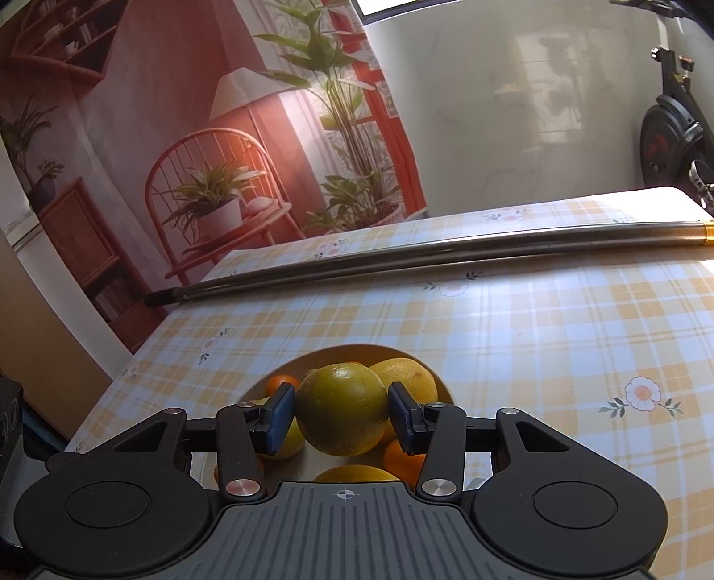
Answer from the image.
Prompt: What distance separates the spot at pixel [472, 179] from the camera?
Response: Looks like 1285 millimetres.

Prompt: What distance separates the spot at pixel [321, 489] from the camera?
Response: Looks like 58 millimetres.

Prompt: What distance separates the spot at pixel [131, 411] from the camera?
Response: Looks like 378 millimetres.

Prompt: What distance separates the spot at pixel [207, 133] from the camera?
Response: Looks like 830 millimetres.

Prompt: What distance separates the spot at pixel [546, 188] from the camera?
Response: Looks like 1182 millimetres.

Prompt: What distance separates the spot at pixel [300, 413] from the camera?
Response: Looks like 132 millimetres.

